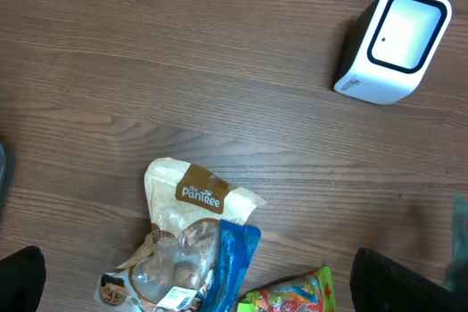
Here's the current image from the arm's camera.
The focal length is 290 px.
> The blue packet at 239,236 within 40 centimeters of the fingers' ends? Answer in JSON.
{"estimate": true}
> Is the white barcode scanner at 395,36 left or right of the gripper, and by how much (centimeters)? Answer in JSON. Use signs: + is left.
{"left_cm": -24.9}
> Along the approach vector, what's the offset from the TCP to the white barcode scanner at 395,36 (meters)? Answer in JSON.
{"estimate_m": 0.316}
